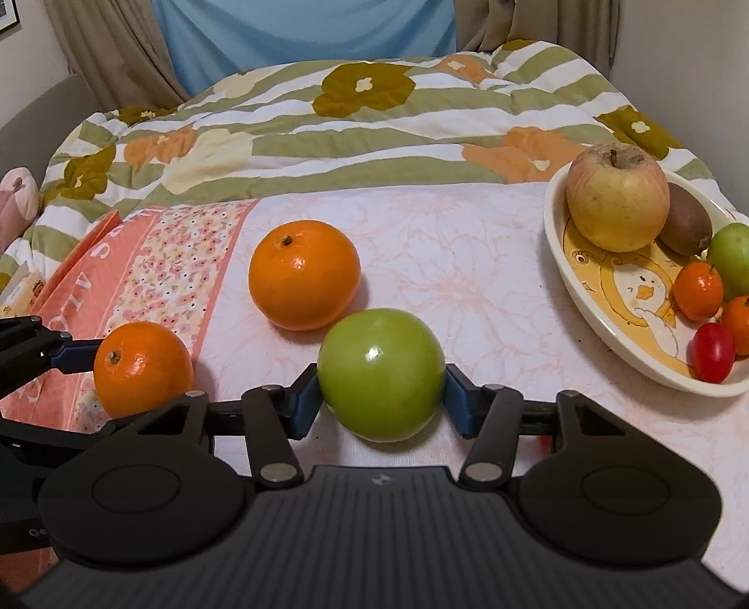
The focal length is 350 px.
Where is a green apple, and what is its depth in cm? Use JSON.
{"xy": [382, 375], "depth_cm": 10.8}
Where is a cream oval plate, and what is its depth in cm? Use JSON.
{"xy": [590, 308], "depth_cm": 13.9}
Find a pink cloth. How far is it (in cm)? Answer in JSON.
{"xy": [468, 262], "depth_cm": 20.7}
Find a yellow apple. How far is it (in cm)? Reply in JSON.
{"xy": [617, 197], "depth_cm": 15.4}
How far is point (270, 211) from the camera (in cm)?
26.1
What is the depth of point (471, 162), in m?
0.560
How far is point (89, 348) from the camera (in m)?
0.138
